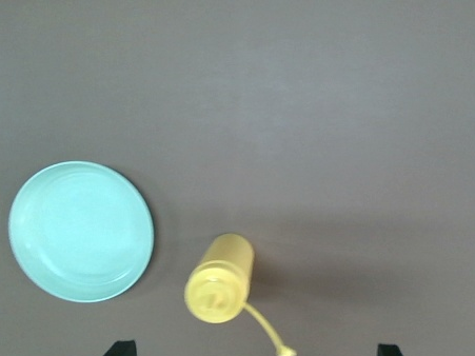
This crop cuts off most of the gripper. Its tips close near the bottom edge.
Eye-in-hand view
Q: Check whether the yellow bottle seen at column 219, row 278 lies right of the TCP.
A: No
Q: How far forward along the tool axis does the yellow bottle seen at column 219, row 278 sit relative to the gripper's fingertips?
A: ~250 millimetres
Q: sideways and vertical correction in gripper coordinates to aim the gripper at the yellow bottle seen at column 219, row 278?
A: Left by 57 millimetres / down by 46 millimetres
